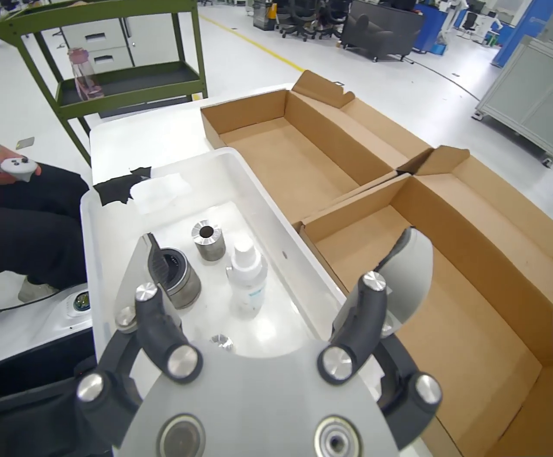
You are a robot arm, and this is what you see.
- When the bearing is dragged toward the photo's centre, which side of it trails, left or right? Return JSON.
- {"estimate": "left"}
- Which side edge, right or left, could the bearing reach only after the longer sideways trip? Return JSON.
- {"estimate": "right"}
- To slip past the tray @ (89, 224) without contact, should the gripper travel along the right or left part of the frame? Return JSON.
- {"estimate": "right"}
